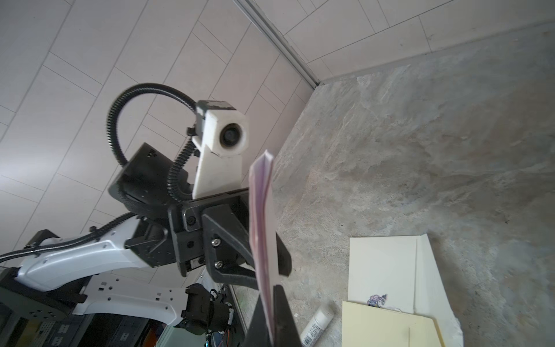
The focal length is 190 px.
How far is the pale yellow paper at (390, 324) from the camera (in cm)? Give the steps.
Real size ~ 12.5 cm
Edge pixels: (342, 324), (434, 324)
Size in pixels = 434 - 342 = 92 px
Distance = focal length * real size / size in pixels = 190 * 12.5 / 92 = 25.8 cm
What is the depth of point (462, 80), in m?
0.343
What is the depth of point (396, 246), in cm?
31.1
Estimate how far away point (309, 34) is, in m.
0.599
